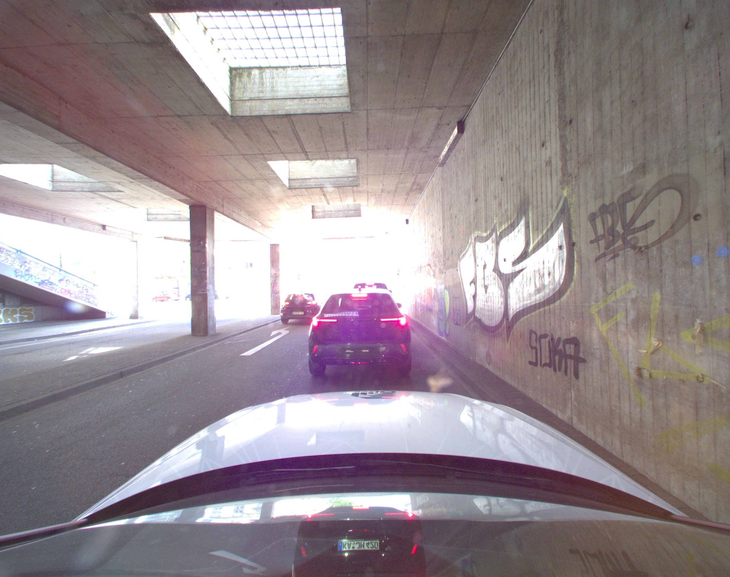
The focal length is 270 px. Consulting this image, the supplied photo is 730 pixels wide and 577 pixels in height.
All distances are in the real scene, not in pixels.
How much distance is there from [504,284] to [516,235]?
2.49 feet

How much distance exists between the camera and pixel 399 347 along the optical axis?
176 inches

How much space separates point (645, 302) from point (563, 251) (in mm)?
979

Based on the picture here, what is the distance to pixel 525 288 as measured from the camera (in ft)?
11.7

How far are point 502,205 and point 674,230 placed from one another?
2434 millimetres

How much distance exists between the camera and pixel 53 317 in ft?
47.8

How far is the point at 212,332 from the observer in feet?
28.8

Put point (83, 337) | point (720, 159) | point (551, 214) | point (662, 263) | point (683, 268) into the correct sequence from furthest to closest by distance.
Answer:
1. point (83, 337)
2. point (551, 214)
3. point (662, 263)
4. point (683, 268)
5. point (720, 159)

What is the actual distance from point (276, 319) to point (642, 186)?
13.3 m

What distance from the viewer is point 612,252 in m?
2.29

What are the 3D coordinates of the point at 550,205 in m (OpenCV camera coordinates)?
(2.01, -0.89, 3.04)

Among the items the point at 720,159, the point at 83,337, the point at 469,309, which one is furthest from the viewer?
the point at 83,337

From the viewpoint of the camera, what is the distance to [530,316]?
3484mm

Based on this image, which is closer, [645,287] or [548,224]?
[645,287]

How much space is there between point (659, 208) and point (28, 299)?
2218 centimetres

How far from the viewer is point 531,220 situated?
342cm

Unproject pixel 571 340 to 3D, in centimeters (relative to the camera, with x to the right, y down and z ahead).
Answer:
(205, 53, 277)

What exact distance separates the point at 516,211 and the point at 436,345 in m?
4.00

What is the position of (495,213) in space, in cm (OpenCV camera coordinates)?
(200, -116, 435)

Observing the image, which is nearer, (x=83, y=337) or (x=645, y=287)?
(x=645, y=287)

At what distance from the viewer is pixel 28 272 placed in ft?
39.4

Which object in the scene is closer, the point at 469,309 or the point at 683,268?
the point at 683,268

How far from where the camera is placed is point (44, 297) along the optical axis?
13.4m
